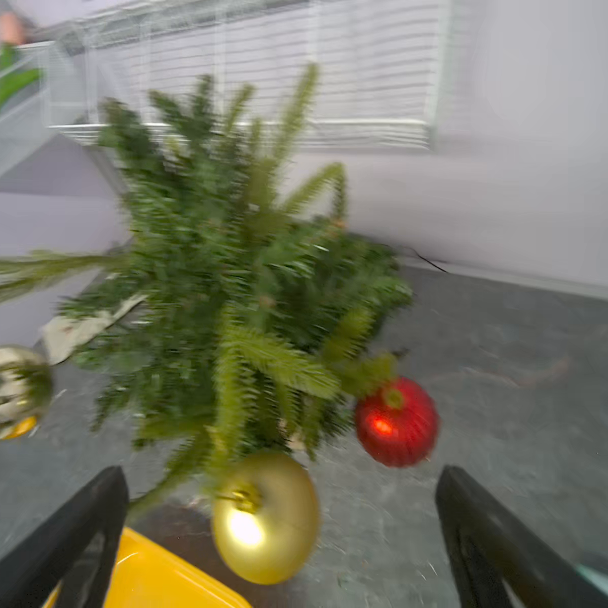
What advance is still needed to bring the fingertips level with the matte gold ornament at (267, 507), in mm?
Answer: about 42 mm
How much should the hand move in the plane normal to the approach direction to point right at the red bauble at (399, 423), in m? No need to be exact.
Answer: 0.07 m to the right; 0.07 m down
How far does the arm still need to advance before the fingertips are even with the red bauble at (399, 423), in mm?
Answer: about 95 mm
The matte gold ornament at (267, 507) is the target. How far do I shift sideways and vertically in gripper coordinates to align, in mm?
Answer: 6 mm to the left; 72 mm down
